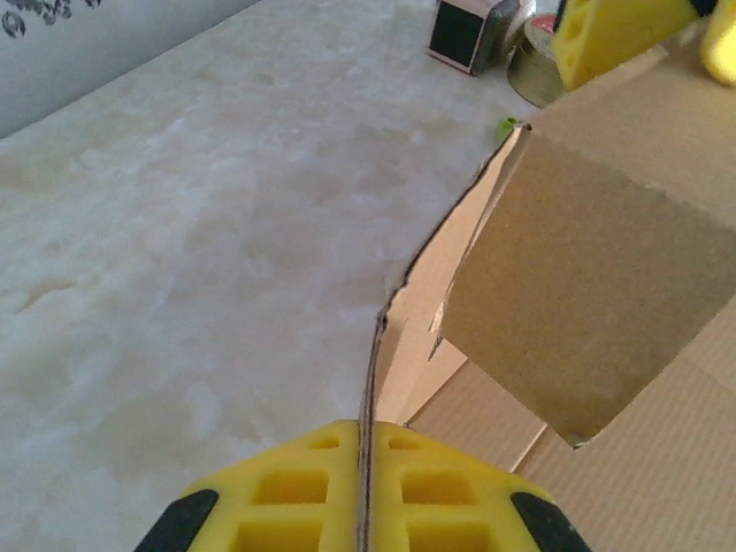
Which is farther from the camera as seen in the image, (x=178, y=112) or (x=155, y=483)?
(x=178, y=112)

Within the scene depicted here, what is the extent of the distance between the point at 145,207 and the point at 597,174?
25.2 cm

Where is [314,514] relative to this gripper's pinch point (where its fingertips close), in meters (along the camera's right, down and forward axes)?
(-0.007, -0.004, -0.035)

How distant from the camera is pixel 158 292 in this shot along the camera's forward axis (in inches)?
9.25

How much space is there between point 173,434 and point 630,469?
0.676 ft

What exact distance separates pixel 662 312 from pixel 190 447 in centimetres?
18.3

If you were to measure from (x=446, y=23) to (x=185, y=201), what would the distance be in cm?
26.4

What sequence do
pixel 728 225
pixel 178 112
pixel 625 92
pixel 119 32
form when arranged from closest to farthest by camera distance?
pixel 728 225
pixel 625 92
pixel 178 112
pixel 119 32

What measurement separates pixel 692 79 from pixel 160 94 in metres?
0.33

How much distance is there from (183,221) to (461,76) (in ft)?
0.89

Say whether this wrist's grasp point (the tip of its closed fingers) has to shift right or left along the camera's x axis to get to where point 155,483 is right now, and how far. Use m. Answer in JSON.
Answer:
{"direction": "left", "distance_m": 0.085}

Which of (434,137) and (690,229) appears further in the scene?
(434,137)

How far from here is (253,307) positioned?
23.7 cm

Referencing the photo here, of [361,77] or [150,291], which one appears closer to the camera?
[150,291]

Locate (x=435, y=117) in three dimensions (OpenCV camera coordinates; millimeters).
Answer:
(58, -126, 352)

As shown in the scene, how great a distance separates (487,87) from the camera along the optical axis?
1.271ft

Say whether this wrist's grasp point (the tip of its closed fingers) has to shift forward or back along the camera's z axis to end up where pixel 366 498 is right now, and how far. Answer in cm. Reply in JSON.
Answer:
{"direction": "back", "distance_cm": 3.1}

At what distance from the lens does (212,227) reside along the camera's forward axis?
26.4 centimetres

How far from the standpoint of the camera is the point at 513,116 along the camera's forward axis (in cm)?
36.6

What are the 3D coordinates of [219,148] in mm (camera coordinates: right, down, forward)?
(-95, -88, 303)

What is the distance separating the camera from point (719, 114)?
0.325 ft

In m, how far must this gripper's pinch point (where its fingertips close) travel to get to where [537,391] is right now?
0.04

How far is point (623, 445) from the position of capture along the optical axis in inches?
8.27

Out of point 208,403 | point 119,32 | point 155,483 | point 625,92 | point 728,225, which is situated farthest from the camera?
point 119,32

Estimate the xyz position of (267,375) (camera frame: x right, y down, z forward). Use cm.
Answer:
(-4.4, 4.6, 21.6)

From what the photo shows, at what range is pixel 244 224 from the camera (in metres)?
0.27

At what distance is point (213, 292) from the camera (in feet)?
0.78
